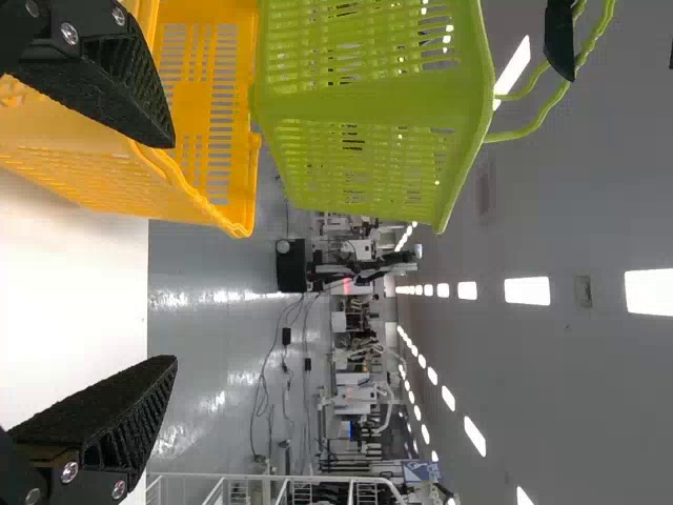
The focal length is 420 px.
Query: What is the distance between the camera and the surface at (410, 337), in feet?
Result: About 29.3 ft.
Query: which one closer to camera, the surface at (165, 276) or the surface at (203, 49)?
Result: The surface at (203, 49).
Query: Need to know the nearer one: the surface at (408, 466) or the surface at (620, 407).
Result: The surface at (620, 407).
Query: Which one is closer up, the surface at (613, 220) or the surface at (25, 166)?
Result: The surface at (25, 166).
